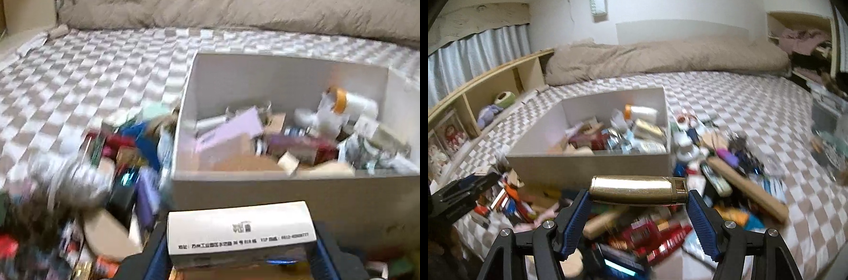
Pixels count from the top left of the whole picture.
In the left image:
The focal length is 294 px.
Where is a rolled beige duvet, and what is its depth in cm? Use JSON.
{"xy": [265, 3], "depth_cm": 97.8}
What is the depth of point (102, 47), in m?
0.73
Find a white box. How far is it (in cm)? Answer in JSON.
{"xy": [337, 195], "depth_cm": 19.5}
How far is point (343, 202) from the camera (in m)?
0.20
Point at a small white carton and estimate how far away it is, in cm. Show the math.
Location: (239, 233)
Edges: (168, 240), (314, 230)
Size in the image = sqrt((314 - 168)^2 + (240 - 230)^2) = 146 px
True size: about 5.4 cm
Depth = focal length * true size / size in the image = 294 * 5.4 / 146 = 10.9 cm
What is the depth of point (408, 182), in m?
0.20
